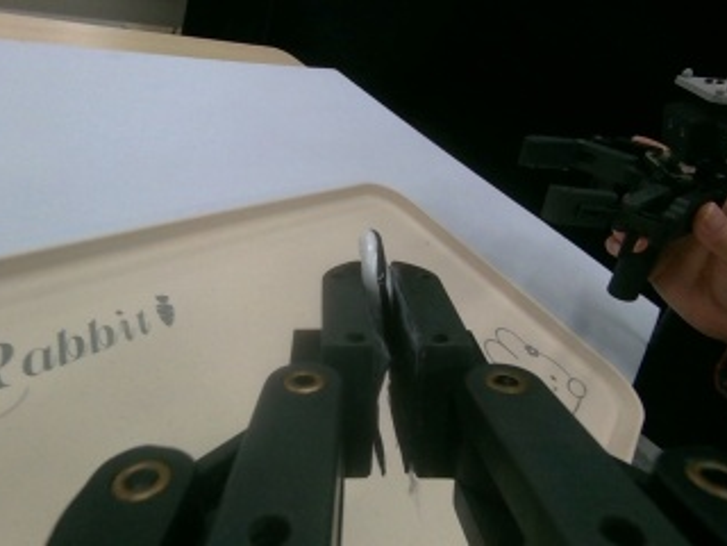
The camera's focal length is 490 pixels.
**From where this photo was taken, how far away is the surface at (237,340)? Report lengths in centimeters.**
24.4 centimeters

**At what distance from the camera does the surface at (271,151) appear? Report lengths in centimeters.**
41.3 centimeters

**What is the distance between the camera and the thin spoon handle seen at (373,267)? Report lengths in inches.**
4.3 inches

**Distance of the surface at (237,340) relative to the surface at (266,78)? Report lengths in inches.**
15.0 inches

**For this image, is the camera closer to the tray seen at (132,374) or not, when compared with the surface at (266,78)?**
Yes

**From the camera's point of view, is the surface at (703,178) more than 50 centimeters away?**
No

